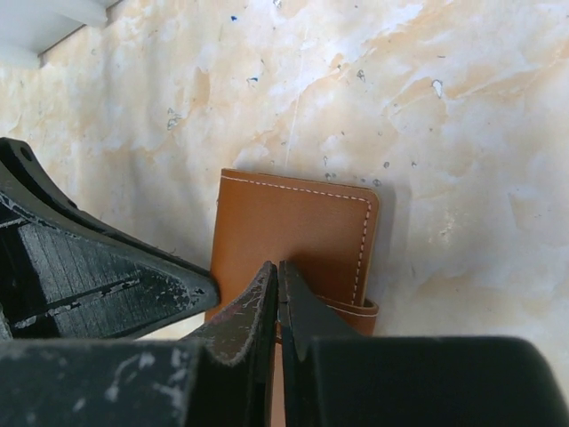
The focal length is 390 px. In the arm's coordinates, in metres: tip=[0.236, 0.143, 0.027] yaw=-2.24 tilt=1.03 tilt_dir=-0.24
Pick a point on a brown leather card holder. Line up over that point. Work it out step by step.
Brown leather card holder: at (301, 221)
Spot straight below the gripper: (306, 264)
Offset right in the picture ≈ 0.006 m
Offset up in the picture ≈ 0.018 m
Picture right, in the arm's axes = (cos(yaw), sin(yaw)) = (cos(-2.24), sin(-2.24)) = (-0.620, -0.784)
Picture up, in the arm's axes = (-sin(yaw), cos(yaw)) = (0.784, -0.620)
Move = offset right * picture right + offset up * picture up = 0.006 * (-0.620, -0.784) + 0.018 * (0.784, -0.620) = (0.010, -0.016) m
New position = tip + move = (0.236, 0.143) + (0.010, -0.016) = (0.246, 0.127) m
Distance to move = sqrt(0.010^2 + (-0.016)^2) = 0.019 m
Lined up before the move (within 0.02 m)? 0.019 < 0.02, so yes
